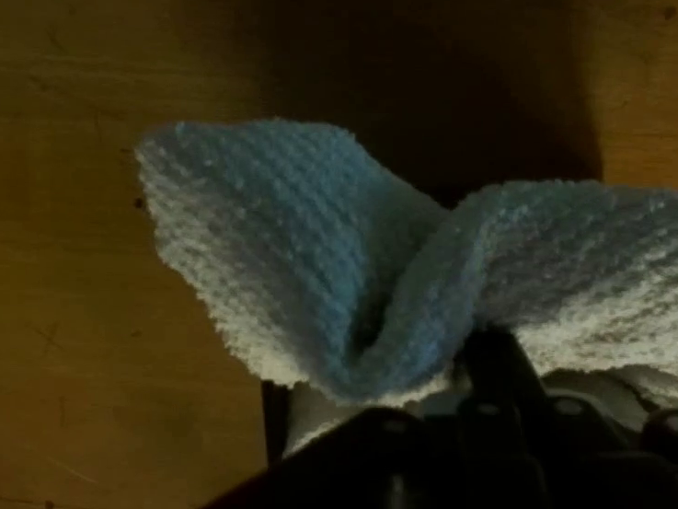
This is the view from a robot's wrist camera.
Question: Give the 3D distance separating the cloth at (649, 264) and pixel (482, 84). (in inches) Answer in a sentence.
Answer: The Euclidean distance from the cloth at (649, 264) to pixel (482, 84) measures 6.2 inches.

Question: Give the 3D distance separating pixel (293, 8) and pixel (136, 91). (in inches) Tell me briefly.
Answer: The Euclidean distance from pixel (293, 8) to pixel (136, 91) measures 3.1 inches.

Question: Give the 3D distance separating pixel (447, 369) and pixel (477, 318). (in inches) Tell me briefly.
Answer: The Euclidean distance from pixel (447, 369) to pixel (477, 318) measures 0.7 inches.

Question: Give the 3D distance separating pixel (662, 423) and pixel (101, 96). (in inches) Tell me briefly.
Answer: The Euclidean distance from pixel (662, 423) to pixel (101, 96) measures 10.9 inches.

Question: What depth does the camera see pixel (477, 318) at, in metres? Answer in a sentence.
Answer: From where the picture was taken, pixel (477, 318) is about 0.166 metres away.

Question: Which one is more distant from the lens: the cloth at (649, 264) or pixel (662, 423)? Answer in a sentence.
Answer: Between the cloth at (649, 264) and pixel (662, 423), the one lying at greater depth is the cloth at (649, 264).

